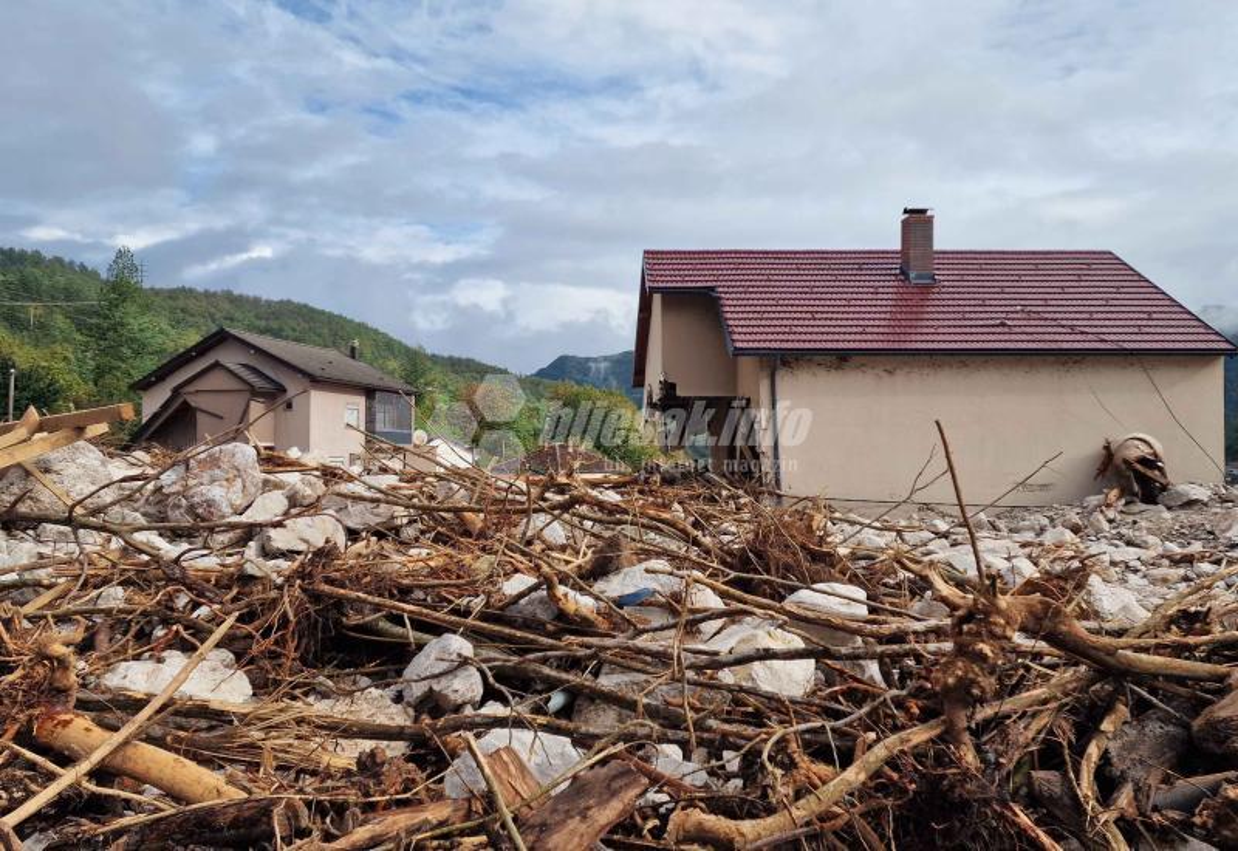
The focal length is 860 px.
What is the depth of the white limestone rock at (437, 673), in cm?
303.9
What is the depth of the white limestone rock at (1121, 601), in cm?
387.5
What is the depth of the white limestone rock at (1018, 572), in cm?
432.8
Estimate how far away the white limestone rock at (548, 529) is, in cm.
451.6
